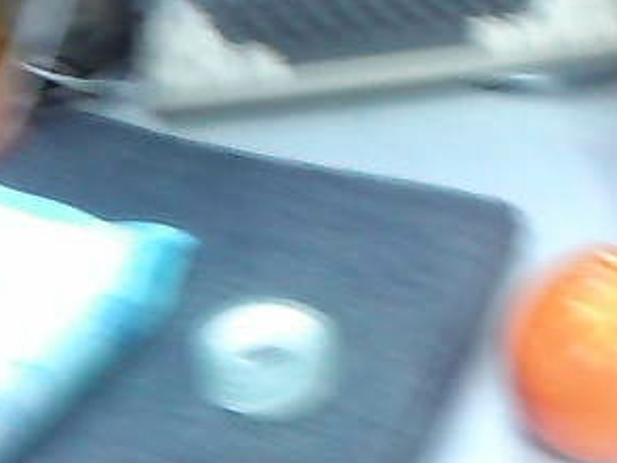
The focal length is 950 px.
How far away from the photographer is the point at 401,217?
446 mm

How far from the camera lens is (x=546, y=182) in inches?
19.73

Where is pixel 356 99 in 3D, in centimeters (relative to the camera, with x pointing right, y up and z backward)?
(3.0, 8.2, -59.5)

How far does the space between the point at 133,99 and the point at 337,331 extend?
0.278 meters

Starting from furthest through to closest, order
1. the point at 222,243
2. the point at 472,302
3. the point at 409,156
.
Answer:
the point at 409,156, the point at 222,243, the point at 472,302

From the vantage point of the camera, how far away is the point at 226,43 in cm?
58.7

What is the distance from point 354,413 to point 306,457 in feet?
0.083

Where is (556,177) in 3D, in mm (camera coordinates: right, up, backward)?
(134, 29, -504)

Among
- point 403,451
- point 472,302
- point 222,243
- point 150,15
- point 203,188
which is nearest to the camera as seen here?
point 403,451

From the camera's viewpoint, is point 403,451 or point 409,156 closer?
point 403,451

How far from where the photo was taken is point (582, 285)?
0.319 m

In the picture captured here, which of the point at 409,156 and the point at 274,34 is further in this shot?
the point at 274,34

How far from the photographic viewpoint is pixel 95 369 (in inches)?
14.69

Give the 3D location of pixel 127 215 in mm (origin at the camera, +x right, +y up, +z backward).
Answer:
(-84, 8, -465)

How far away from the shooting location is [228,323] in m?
0.369

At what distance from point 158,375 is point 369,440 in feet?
0.287

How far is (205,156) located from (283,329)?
6.50 inches

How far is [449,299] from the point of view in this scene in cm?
39.5

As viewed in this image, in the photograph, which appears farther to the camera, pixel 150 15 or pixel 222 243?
pixel 150 15

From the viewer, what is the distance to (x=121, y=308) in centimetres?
37.8

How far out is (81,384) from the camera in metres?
0.368
